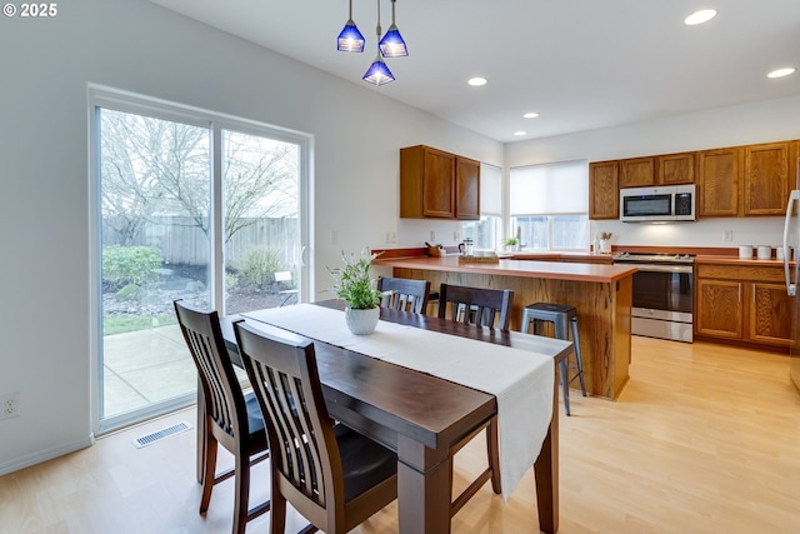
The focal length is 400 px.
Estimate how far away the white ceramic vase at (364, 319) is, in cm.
178.7
